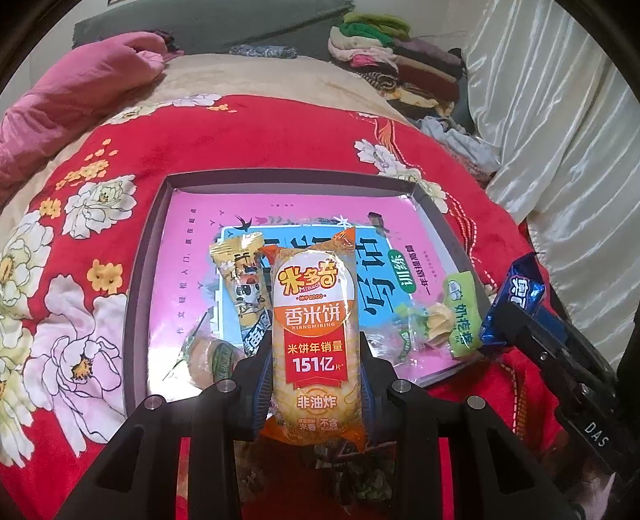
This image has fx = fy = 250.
Query: How much distance separates the camera from the surface at (170, 307)? Say it as you would aloud.
Result: one hundred sixty-four millimetres
Query: How much distance separates the camera from the surface at (416, 73)? Say it as you would aloud.
Result: one thousand two hundred twenty-seven millimetres
Query: How much distance separates the camera from the surface at (372, 463)? Say it as you would aloud.
Result: one hundred twenty-one millimetres
Query: How much distance separates the camera from the surface at (207, 233)? Say it as you would aloud.
Result: two hundred thirteen millimetres
Query: How much distance separates the camera from the surface at (168, 99)? Say it as you would aloud.
Result: four hundred forty-three millimetres
Query: How much distance separates the camera from the surface at (254, 125)? Say it as you would aloud.
Result: three hundred seventy-two millimetres
